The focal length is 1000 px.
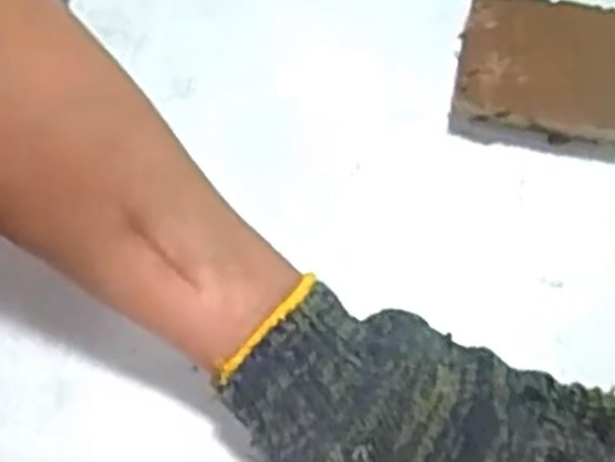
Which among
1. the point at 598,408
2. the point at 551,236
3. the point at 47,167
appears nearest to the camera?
the point at 47,167

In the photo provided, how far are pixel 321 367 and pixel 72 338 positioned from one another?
0.12 metres

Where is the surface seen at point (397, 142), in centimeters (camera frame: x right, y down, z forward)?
(3.7, -3.6, 41.3)

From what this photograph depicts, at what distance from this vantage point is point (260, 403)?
33.1 centimetres

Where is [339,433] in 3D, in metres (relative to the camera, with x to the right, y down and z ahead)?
(0.010, 0.065, 0.318)

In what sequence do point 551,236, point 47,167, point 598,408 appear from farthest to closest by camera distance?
point 551,236
point 598,408
point 47,167

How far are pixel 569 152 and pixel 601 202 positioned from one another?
0.080 ft

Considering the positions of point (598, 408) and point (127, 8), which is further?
point (127, 8)

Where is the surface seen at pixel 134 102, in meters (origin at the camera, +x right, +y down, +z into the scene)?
(-0.055, -0.041, 0.329)

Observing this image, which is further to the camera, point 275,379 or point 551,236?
point 551,236

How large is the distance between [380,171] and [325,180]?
2.3 cm

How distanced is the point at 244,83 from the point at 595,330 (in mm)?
177

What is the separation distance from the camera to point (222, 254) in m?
0.34

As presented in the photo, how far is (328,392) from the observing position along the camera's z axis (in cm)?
32.5

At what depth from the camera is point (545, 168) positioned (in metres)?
0.41

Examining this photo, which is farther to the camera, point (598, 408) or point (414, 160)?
point (414, 160)

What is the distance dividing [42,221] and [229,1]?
0.15 m

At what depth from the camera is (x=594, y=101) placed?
38.6 centimetres

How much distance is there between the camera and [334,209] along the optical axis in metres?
0.41

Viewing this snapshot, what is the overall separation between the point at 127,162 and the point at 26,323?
0.370 ft

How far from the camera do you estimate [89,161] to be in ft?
1.03

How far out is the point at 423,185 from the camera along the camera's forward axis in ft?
1.34

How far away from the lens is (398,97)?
0.42m
